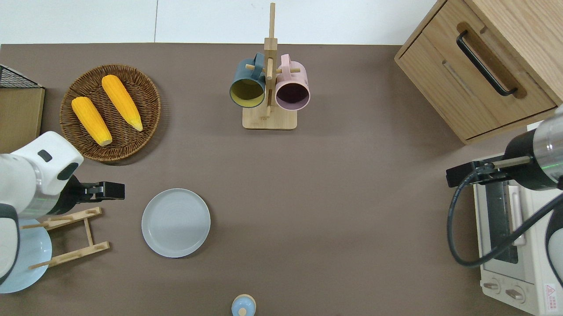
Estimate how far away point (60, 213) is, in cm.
48.7
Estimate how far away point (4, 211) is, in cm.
34.9
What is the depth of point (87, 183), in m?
0.541
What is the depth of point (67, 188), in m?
0.473
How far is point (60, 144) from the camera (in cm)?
43.9
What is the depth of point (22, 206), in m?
0.394
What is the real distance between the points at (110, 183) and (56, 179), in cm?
11.1
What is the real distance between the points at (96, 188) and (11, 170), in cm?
15.0
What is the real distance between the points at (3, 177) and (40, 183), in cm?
5.4
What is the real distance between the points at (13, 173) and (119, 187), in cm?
19.5
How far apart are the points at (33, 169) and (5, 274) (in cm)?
13.2
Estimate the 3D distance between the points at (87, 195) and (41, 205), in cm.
9.7
